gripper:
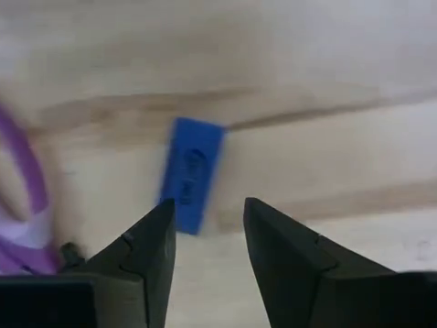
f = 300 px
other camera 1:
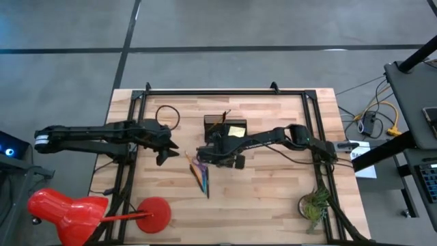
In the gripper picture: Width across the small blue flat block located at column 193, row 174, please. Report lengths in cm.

Roughly 2.0 cm

